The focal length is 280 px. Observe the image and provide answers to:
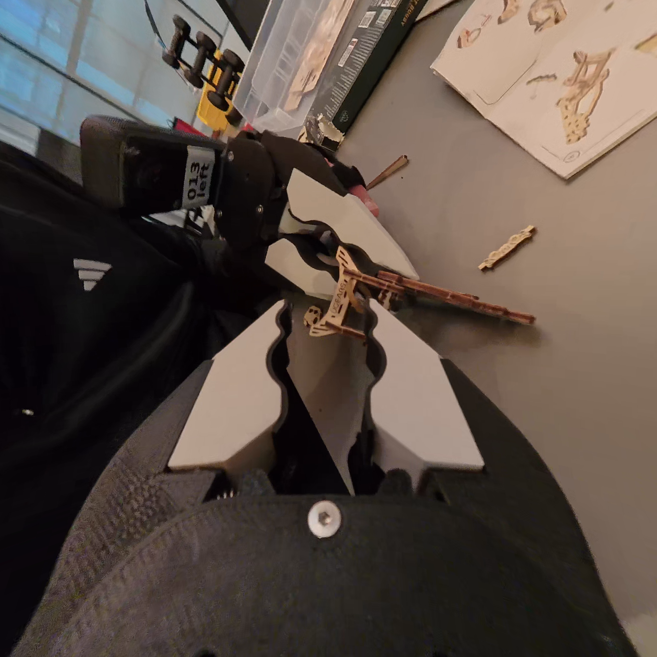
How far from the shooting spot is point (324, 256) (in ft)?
0.68

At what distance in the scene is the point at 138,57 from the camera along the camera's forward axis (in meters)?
3.62

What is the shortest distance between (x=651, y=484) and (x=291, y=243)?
7.89 inches

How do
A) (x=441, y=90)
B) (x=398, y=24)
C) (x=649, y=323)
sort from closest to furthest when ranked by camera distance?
(x=649, y=323)
(x=441, y=90)
(x=398, y=24)

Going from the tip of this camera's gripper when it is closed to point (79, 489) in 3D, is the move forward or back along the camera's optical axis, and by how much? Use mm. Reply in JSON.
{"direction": "forward", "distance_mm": 35}

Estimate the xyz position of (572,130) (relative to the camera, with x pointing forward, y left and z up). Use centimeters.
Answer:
(14.8, -13.2, 10.7)

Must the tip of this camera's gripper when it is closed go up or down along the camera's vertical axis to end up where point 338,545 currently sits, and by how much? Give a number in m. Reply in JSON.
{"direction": "down", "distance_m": 0.051}

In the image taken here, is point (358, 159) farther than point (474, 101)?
Yes

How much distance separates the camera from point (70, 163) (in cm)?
275.4

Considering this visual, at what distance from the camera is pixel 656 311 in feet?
0.35

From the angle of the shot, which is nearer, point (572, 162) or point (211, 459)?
point (211, 459)

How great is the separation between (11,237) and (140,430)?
10.37 inches

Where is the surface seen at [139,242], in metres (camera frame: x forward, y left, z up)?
(0.300, 0.205, 0.093)

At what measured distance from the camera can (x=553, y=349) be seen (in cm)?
13.0

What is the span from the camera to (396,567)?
44 millimetres

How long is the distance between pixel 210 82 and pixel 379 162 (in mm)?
1209

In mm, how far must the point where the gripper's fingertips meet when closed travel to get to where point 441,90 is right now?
232

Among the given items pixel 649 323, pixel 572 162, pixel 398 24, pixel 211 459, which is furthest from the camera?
pixel 398 24

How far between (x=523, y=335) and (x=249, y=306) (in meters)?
0.37

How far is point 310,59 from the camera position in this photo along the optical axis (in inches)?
19.06

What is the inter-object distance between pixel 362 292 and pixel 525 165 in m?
0.12

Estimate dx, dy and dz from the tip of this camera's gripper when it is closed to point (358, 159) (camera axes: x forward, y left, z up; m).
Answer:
(0.166, -0.034, 0.180)

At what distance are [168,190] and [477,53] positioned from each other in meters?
0.23

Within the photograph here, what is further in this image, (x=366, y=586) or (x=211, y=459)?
(x=211, y=459)

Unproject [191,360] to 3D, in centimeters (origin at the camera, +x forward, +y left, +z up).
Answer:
(27.5, 13.7, -3.2)

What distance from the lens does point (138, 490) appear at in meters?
0.06

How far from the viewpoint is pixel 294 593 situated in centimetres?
4.1
